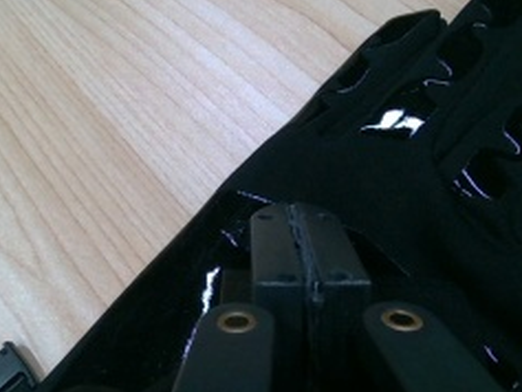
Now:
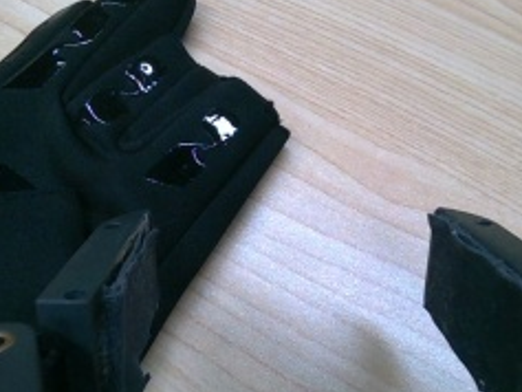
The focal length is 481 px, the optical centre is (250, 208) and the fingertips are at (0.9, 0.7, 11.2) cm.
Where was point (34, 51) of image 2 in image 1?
[386, 81]
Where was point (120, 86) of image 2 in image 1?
[496, 145]
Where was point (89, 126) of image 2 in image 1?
[472, 201]
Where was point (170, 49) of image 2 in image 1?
out of view
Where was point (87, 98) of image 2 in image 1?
[462, 159]
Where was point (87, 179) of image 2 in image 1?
[480, 274]
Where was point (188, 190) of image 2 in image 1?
out of view
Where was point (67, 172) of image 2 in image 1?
[451, 260]
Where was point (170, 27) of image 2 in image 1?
out of view
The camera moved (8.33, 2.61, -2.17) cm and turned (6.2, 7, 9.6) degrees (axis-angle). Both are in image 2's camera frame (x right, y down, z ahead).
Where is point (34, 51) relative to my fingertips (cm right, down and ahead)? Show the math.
Match in image 1: (386, 81)
Lens distortion: small
Without the rotation = (386, 81) rotated by (-6.2, -7, -9.6) degrees = (305, 123)
Disparity in x = 305 − 34 = 271 px
Pixels from centre = 305 − 250 = 55 px
Depth = (focal length × move right − pixels from centre × move ahead) ÷ disparity = (481 × 8.33 − 55 × (-2.17)) ÷ 271 = (4006.73 − (-119.35)) ÷ 271 = 4126.08 ÷ 271 = 15.2 cm
Right of the camera = (x − centre x) × depth ÷ focal length = (34 − 250) × 15.2 ÷ 481 = -6.8 cm
Down from the camera = (y − centre y) × depth ÷ focal length = (51 − 208) × 15.2 ÷ 481 = -5.0 cm
Offset = (right, down, depth) − fingertips = (-6.8, -5.0, 15.2) − (0.9, 0.7, 11.2) = (-7.7, -5.7, 4.0) cm
Is that point where the fingertips would close? no
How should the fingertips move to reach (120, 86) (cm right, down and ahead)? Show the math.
Match in image 1: (496, 145)
Lens distortion: small
Without the rotation = (496, 145) rotated by (-6.2, -7, -9.6) degrees = (415, 166)
Disparity in x = 415 − 120 = 295 px
Pixels from centre = 415 − 250 = 165 px
Depth = (focal length × move right − pixels from centre × move ahead) ÷ disparity = (481 × 8.33 − 165 × (-2.17)) ÷ 295 = (4006.73 − (-358.05)) ÷ 295 = 4364.78 ÷ 295 = 14.8 cm
Right of the camera = (x − centre x) × depth ÷ focal length = (120 − 250) × 14.8 ÷ 481 = -4.0 cm
Down from the camera = (y − centre y) × depth ÷ focal length = (86 − 208) × 14.8 ÷ 481 = -3.8 cm
Offset = (right, down, depth) − fingertips = (-4.0, -3.8, 14.8) − (0.9, 0.7, 11.2) = (-4.9, -4.5, 3.6) cm
Is that point where the fingertips would close? no
